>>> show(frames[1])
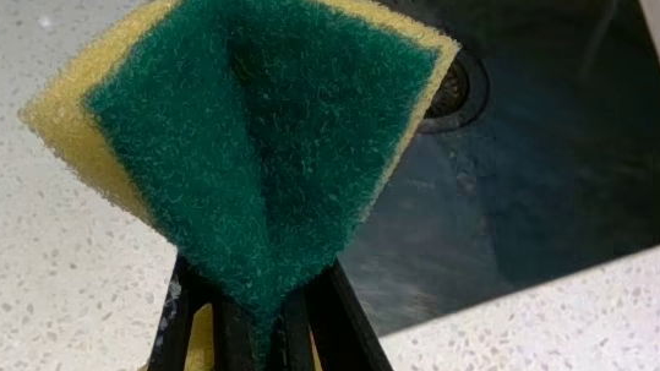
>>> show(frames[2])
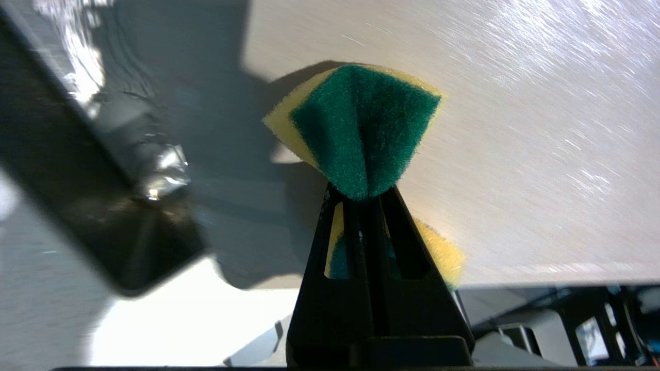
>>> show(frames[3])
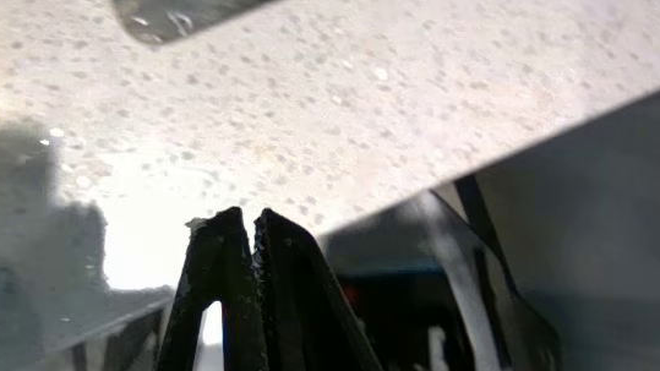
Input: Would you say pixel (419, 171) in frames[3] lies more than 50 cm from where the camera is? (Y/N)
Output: N.
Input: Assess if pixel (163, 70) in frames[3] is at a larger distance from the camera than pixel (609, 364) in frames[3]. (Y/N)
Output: N.
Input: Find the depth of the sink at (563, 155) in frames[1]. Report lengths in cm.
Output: ~71.0 cm.
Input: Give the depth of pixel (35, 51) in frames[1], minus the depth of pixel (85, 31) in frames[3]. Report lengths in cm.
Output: 9.4 cm.
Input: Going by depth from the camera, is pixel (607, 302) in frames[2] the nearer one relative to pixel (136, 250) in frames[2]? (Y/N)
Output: N.
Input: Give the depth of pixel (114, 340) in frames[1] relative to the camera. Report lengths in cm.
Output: ~32.7 cm.
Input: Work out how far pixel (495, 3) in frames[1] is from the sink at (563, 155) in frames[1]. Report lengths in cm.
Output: ~17.8 cm.
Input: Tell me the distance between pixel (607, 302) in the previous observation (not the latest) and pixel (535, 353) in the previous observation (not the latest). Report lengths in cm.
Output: ~15.9 cm.
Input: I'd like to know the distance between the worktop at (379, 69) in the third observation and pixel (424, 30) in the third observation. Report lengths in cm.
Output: ~2.7 cm.
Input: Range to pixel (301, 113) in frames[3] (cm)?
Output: ~34.5 cm.
